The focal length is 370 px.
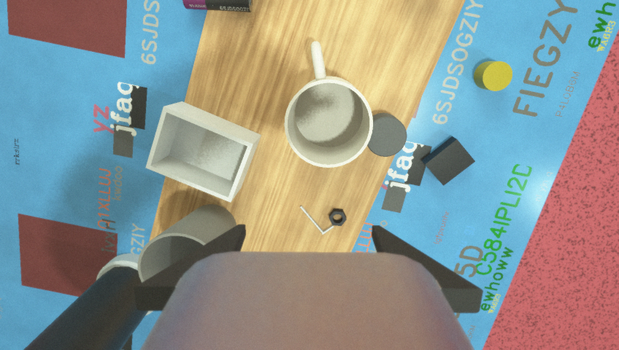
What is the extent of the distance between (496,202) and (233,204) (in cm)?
32.9

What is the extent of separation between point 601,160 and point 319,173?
1.013 m

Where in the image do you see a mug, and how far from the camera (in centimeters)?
[328,119], 42.7 centimeters

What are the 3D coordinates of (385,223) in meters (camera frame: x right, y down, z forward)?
(0.097, 0.062, 0.469)

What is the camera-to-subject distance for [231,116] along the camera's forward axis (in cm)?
43.6

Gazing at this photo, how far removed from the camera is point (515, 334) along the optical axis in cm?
123.2

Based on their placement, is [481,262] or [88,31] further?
[481,262]

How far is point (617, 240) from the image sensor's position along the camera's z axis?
3.653 ft

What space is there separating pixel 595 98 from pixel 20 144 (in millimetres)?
1273

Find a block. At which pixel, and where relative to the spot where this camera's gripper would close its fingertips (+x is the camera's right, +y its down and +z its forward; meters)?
[448,160], offset (0.161, -0.043, 0.245)

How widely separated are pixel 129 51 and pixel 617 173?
1272mm

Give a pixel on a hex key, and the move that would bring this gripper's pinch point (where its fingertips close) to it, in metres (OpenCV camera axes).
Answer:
(314, 222), offset (0.007, 0.034, 0.291)

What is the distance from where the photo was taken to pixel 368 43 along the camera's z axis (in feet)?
1.325

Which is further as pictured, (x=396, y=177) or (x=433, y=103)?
(x=396, y=177)

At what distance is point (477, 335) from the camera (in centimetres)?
51.1

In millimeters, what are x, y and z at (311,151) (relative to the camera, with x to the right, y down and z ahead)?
(2, -26, 398)

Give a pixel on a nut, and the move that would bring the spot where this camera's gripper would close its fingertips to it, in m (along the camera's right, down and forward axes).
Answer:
[337,222], offset (0.036, 0.033, 0.286)

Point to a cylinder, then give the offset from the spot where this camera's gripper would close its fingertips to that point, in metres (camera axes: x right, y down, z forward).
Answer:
(387, 135), offset (0.085, -0.070, 0.223)

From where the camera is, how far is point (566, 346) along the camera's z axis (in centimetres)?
123.6

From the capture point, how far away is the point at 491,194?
450 mm

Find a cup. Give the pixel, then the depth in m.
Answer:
(178, 247), 0.447 m

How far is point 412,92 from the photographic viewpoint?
1.368 feet
